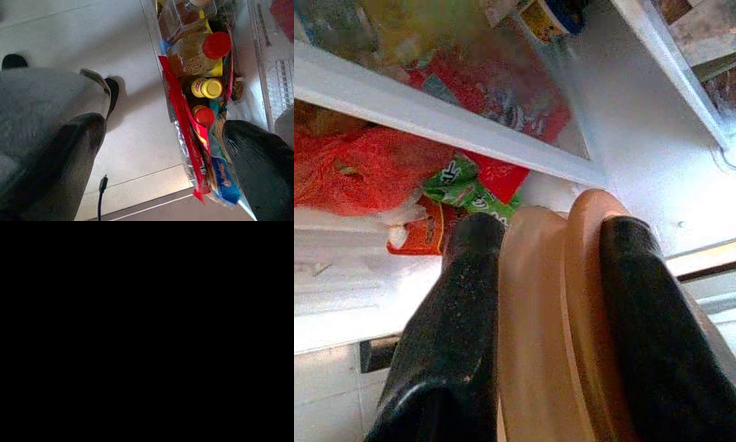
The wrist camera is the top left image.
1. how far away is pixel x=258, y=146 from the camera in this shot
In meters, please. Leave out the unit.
0.071
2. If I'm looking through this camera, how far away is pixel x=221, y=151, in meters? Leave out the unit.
0.300
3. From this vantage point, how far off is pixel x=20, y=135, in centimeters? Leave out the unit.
7.9
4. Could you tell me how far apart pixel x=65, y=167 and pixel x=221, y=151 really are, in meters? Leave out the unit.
0.284
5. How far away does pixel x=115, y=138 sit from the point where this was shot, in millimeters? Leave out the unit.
660
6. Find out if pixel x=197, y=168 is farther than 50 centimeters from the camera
No.
